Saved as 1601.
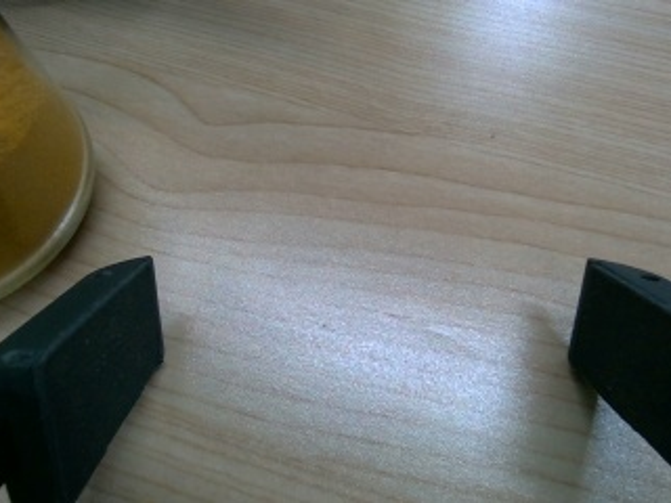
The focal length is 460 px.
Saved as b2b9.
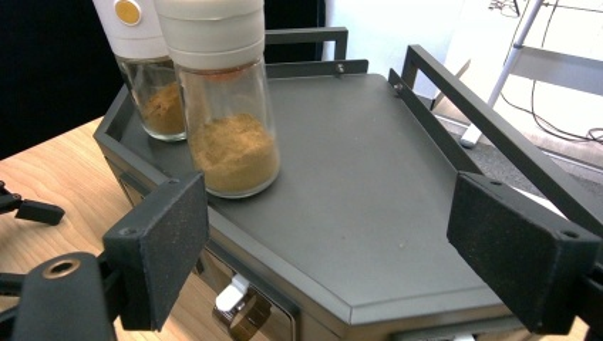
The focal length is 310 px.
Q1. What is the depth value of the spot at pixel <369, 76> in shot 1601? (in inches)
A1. roughly 5.6 in

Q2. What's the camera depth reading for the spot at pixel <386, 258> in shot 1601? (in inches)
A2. roughly 4.3 in

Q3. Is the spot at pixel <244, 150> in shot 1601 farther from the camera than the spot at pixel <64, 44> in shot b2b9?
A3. no

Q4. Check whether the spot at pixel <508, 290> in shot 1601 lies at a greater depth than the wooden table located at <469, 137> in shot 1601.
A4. no

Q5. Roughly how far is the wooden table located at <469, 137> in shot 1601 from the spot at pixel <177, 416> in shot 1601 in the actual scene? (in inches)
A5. roughly 4.0 in

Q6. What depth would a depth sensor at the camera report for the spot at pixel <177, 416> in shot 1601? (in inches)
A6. roughly 3.3 in

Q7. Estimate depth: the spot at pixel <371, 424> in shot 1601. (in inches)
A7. roughly 3.5 in

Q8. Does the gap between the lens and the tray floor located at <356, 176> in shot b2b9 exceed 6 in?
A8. yes

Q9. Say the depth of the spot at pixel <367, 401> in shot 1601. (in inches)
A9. roughly 3.6 in

